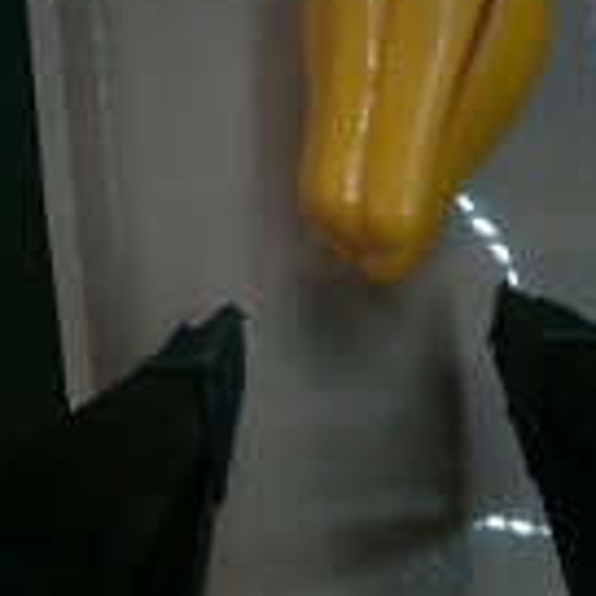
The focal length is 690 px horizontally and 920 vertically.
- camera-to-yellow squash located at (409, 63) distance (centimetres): 13.5
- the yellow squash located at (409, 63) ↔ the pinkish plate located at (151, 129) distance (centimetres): 6.7
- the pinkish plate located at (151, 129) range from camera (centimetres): 16.8
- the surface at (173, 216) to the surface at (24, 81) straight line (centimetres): 4.5
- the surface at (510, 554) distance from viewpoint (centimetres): 16.4
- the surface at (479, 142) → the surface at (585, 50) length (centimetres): 4.8
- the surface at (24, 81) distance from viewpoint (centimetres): 17.0
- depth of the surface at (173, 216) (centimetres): 16.7
